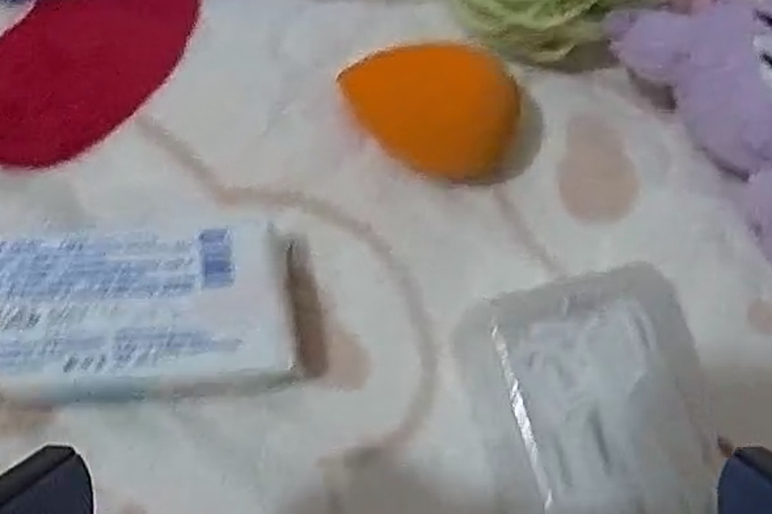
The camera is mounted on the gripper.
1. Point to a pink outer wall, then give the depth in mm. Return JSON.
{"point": null, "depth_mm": null}
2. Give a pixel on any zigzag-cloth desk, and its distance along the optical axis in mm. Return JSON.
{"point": null, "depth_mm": null}
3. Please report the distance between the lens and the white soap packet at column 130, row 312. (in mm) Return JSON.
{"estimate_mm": 240}
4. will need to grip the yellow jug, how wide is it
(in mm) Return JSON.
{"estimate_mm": null}
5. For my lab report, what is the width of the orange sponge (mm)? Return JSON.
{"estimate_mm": 52}
